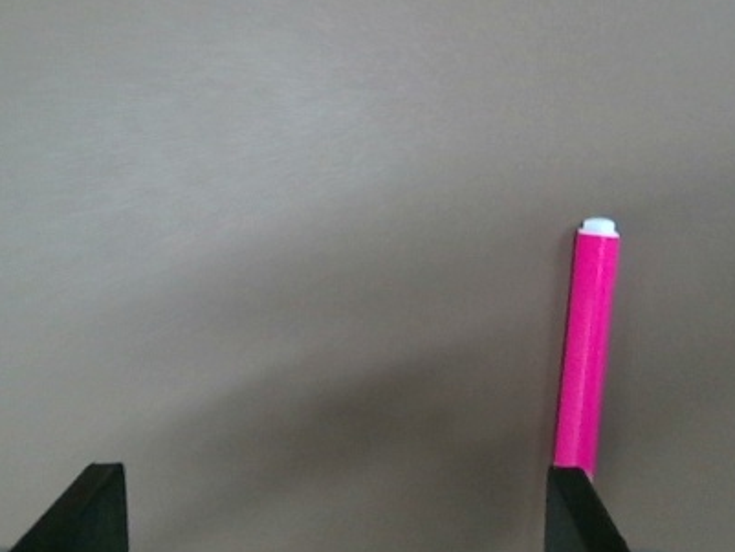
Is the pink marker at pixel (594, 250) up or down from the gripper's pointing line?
up
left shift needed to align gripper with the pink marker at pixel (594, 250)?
no
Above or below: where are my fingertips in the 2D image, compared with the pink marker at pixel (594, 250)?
below
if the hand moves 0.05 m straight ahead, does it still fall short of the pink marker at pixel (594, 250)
yes
